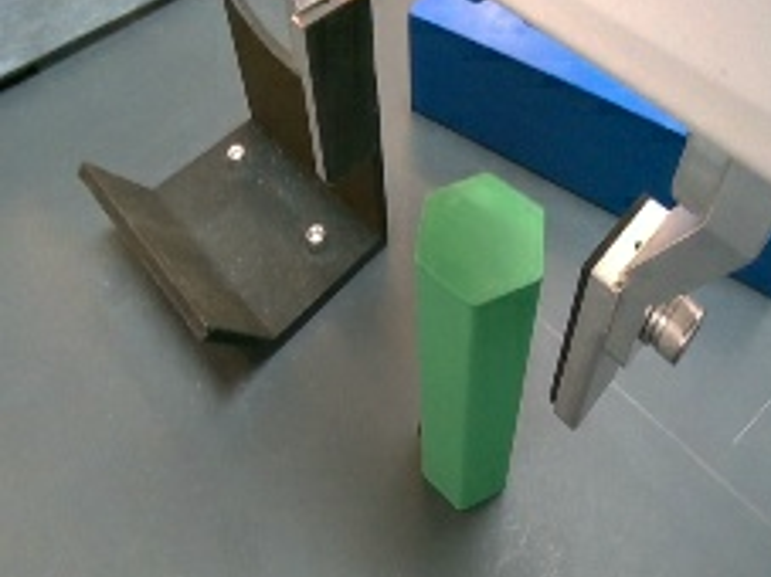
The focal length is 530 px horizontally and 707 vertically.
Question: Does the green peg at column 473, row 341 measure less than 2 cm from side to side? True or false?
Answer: False.

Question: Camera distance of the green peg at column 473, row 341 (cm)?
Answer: About 15 cm.

